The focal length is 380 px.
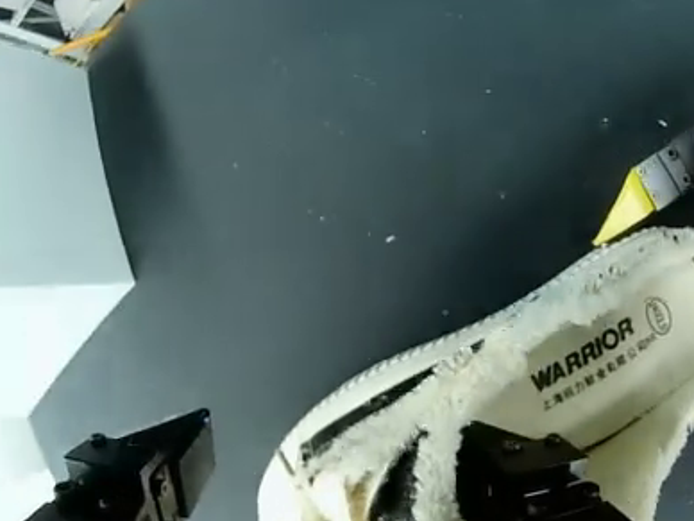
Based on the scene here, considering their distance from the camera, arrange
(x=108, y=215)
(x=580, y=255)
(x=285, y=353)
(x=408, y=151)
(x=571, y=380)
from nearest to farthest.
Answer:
(x=571, y=380) < (x=580, y=255) < (x=408, y=151) < (x=285, y=353) < (x=108, y=215)

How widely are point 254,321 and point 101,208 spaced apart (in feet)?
0.57

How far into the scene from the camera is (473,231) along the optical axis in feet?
0.58

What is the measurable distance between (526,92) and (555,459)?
175 millimetres

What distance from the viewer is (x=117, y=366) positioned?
27.1 cm

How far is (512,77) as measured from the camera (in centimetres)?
17.2

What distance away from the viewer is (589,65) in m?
0.15

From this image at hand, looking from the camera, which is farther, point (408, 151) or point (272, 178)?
point (272, 178)

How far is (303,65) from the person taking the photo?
0.22 m

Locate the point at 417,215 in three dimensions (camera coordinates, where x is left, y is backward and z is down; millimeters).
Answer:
(-36, -189, -23)

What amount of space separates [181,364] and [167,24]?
302mm

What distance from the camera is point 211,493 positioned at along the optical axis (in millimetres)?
230

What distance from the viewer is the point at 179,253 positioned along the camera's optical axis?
0.805ft

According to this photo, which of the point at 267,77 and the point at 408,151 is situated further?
the point at 267,77

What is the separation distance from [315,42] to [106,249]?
0.707 ft

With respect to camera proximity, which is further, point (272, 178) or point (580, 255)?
point (272, 178)

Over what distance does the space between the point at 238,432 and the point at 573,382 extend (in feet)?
0.65

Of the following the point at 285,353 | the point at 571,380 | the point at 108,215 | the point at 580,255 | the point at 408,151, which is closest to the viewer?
the point at 571,380

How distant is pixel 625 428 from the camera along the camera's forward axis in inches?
4.68

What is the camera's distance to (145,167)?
0.27m

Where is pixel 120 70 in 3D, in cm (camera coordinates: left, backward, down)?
(22.1, -29.4, -19.5)

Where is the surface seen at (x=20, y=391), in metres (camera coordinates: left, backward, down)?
(0.367, -0.287, 0.142)

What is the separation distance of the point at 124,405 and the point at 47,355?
0.316 ft
